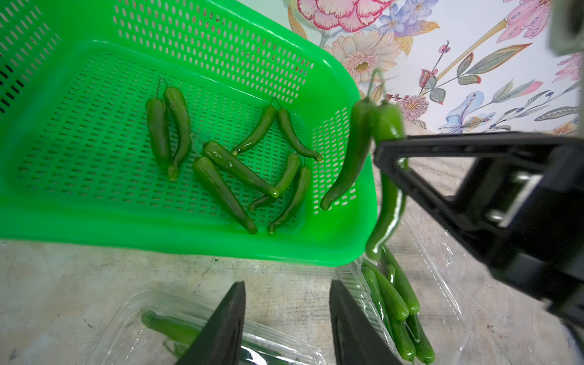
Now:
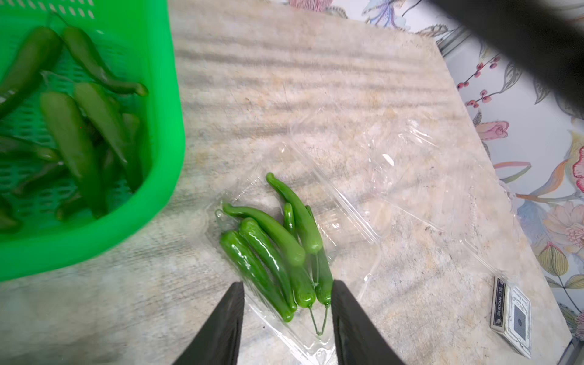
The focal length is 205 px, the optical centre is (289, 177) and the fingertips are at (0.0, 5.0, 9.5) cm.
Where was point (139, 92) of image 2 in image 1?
[319, 160]
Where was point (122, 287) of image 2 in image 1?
[282, 291]
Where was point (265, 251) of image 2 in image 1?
[378, 298]
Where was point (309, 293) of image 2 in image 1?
[411, 347]
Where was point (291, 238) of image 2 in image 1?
[398, 295]
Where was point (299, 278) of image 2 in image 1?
[402, 331]
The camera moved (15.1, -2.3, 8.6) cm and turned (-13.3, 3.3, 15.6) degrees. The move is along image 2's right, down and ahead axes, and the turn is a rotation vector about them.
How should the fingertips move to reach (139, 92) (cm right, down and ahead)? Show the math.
Match in image 1: (319, 160)
Lens distortion: small
Corrected for the turn = (319, 160) rotated by (13.3, -3.3, -15.6) degrees = (296, 105)
Disparity in x = 296 - 139 = 157 px
Pixels from centre = 296 - 289 = 7 px
Depth = (focal length × move right - pixels from centre × move ahead) / disparity = (205 × 15.1 - 7 × 8.6) / 157 = (3095.5 - 60.2) / 157 = 3035.3 / 157 = 19.3 cm
Right of the camera ≈ -14.1 cm
Down from the camera ≈ -7.6 cm
From the fingertips = (right, down, depth) - fingertips = (-14.1, -7.6, 19.3) - (0.0, 5.0, 9.5) = (-14.1, -12.6, 9.8) cm
Would the fingertips close on that exact spot? no
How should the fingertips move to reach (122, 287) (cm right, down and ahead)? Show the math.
Match in image 1: (282, 291)
Lens distortion: small
Corrected for the turn = (282, 291) rotated by (13.3, -3.3, -15.6) degrees = (293, 235)
Disparity in x = 293 - 122 = 171 px
Pixels from centre = 293 - 289 = 4 px
Depth = (focal length × move right - pixels from centre × move ahead) / disparity = (205 × 15.1 - 4 × 8.6) / 171 = (3095.5 - 34.4) / 171 = 3061.1 / 171 = 17.9 cm
Right of the camera ≈ -14.6 cm
Down from the camera ≈ 8.9 cm
From the fingertips = (right, down, depth) - fingertips = (-14.6, 8.9, 17.9) - (0.0, 5.0, 9.5) = (-14.6, 3.9, 8.4) cm
Would the fingertips close on that exact spot? no
